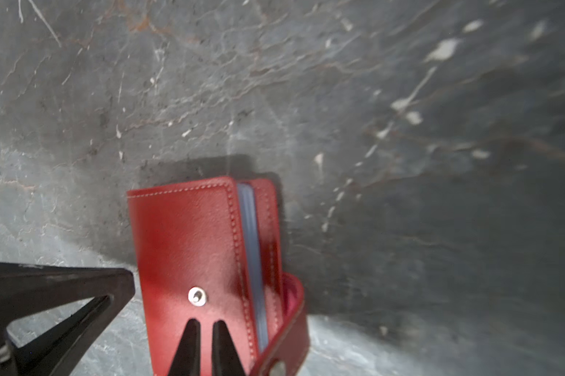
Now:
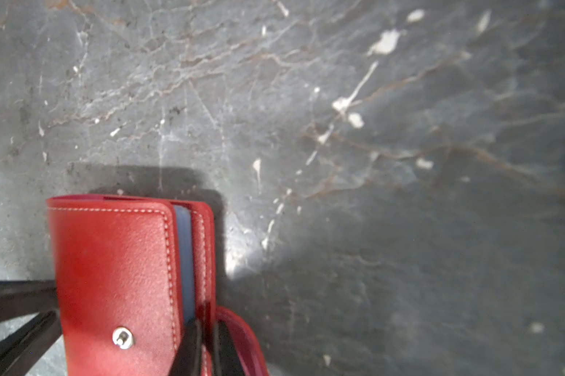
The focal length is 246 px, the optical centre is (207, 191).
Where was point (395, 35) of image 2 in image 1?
[452, 43]
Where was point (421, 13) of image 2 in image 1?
[478, 23]
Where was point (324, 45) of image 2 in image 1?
[385, 54]
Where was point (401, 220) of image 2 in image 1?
[457, 204]
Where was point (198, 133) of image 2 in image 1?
[264, 132]
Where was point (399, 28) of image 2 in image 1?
[456, 37]
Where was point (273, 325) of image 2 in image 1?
[332, 299]
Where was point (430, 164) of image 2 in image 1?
[486, 154]
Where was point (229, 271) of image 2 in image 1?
[290, 251]
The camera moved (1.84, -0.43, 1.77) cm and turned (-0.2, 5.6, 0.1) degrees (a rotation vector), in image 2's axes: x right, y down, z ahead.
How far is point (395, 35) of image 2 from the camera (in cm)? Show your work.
In image 1: (452, 43)
Lens distortion: small, but non-square pixels can throw off triangulation
Depth by eye: about 6.8 cm
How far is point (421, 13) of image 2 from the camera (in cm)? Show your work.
In image 1: (478, 23)
Lens distortion: small, but non-square pixels can throw off triangulation
Depth by eye: about 6.5 cm
